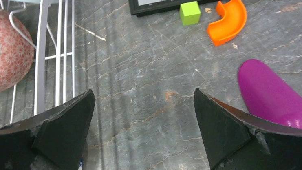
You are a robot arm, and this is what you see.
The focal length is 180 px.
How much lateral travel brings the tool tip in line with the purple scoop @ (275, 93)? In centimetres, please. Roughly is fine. right 15 cm
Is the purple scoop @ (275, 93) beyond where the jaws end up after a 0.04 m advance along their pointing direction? no
